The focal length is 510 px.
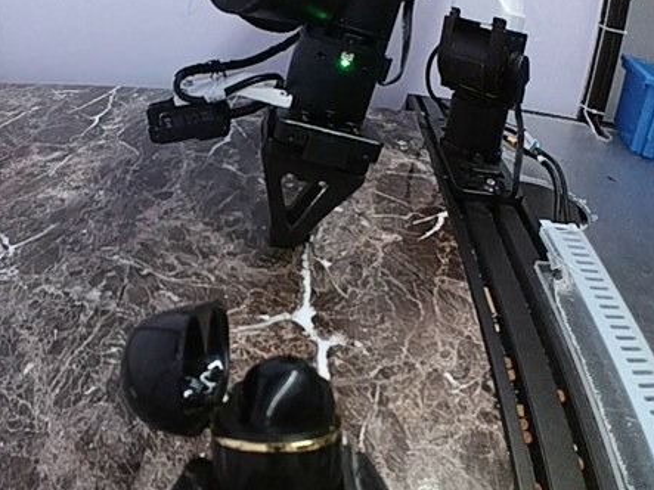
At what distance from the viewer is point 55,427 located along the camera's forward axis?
211 millimetres

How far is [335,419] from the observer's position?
0.080 m

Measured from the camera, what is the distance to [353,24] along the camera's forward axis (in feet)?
0.880

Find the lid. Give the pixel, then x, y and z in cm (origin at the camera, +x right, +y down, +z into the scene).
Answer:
(177, 369), at (-2.3, 2.0, 7.5)

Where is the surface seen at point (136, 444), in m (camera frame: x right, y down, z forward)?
(-0.086, 0.095, 0.213)

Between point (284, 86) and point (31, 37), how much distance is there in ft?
2.056

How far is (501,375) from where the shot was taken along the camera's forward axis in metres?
0.279

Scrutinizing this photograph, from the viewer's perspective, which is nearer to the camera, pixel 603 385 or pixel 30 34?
pixel 603 385

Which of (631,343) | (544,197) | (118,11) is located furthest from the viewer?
(118,11)

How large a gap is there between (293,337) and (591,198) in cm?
36.7

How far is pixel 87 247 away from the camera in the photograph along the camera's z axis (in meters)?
0.334

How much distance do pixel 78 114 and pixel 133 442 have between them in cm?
46.4

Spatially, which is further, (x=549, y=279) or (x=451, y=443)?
(x=549, y=279)

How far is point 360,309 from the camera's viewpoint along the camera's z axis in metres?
0.316

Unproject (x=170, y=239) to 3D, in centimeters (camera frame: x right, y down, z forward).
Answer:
(-11.3, -0.3, 35.4)

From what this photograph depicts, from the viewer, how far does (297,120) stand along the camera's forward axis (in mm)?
286

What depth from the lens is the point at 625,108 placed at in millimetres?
663

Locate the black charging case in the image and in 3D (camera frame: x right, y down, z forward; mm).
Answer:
(276, 436), at (-7, 29, 72)

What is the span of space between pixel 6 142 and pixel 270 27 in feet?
1.243
